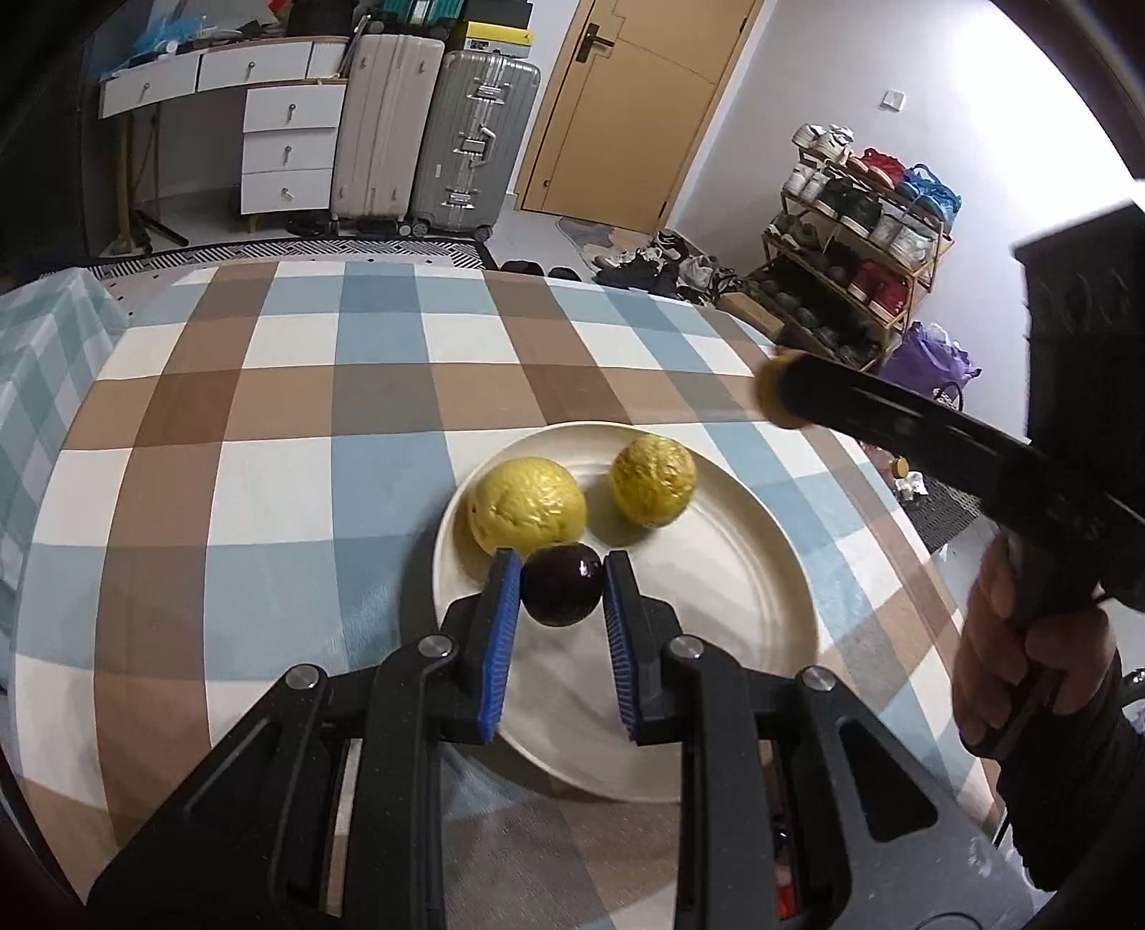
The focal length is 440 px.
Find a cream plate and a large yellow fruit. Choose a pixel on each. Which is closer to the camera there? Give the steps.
Cream plate: at (733, 579), depth ≈ 23.3 cm
Large yellow fruit: at (527, 505), depth ≈ 17.2 cm
Comparison: 17.2 < 23.3
Closer to the camera: large yellow fruit
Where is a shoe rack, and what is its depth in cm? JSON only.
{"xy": [920, 279], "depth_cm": 110.6}
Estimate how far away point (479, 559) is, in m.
0.190
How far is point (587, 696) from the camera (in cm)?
16.7
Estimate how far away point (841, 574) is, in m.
0.269
